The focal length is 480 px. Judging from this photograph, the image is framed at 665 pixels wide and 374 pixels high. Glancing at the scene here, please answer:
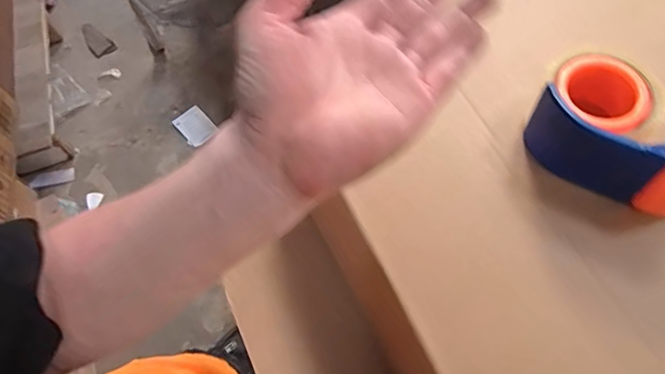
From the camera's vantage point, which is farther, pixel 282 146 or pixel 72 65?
pixel 72 65

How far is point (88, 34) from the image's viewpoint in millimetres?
1860

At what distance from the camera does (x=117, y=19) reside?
1.954 meters

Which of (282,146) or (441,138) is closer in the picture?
(282,146)

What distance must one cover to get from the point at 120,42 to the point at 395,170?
65.91 inches

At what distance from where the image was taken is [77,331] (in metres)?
0.292

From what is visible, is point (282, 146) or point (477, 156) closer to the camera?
point (282, 146)

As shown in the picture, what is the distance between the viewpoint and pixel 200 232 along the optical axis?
0.828 ft

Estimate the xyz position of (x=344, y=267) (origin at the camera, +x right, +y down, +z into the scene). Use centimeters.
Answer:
(1.5, 9.6, 57.0)

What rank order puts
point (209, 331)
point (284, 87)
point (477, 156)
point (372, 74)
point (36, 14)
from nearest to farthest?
point (284, 87) → point (372, 74) → point (477, 156) → point (209, 331) → point (36, 14)

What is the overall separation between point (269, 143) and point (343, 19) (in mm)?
90

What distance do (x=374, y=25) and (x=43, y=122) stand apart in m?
1.583

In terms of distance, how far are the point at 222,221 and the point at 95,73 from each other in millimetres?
1835

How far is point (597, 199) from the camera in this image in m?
0.397

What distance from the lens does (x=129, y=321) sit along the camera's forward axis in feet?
0.938

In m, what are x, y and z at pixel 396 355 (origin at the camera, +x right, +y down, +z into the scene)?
(0.072, 0.188, 0.528)

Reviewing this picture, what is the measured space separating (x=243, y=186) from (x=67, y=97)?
1.756 m

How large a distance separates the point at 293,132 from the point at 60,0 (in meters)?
2.157

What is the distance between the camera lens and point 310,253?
1.882ft

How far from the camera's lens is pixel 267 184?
23.2 cm

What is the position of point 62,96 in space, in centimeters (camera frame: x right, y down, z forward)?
(-93.0, -31.3, 171.4)

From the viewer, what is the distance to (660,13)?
0.469 meters

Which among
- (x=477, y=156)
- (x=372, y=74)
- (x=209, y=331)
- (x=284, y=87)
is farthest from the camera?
(x=209, y=331)
